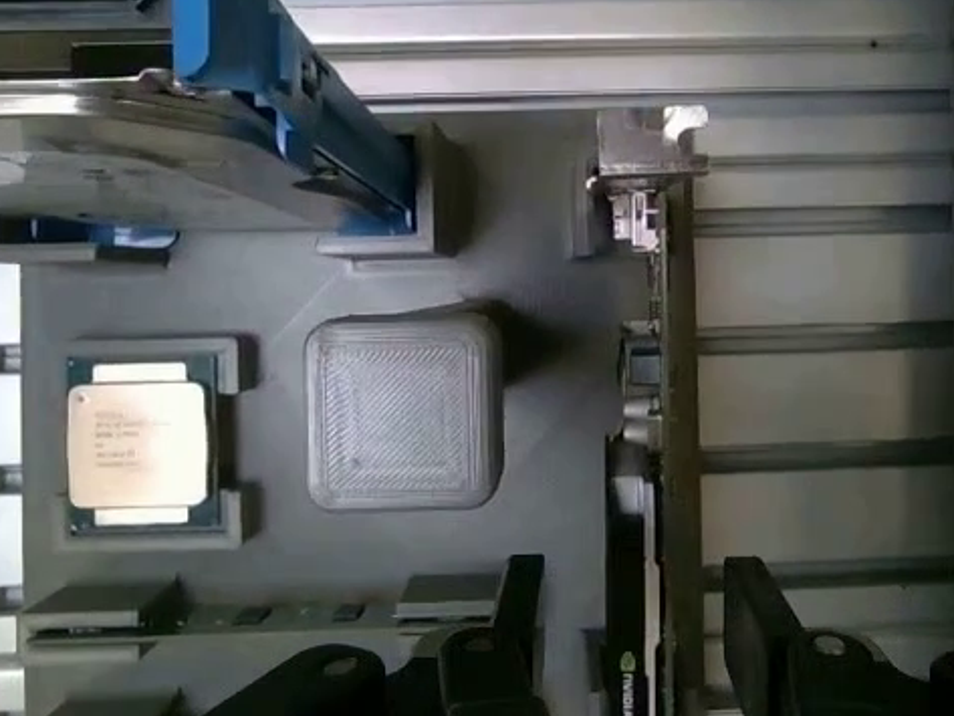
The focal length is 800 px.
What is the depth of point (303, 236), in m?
0.253
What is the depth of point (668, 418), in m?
0.182
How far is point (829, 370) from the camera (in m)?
0.262
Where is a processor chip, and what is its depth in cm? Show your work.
Location: (138, 434)
Opposite edges: (67, 445), (208, 445)
Size in pixels = 208 - 67 = 141 px
True size: about 4.2 cm
Distance from the camera = focal length * true size / size in pixels = 800 * 4.2 / 141 = 23.8 cm
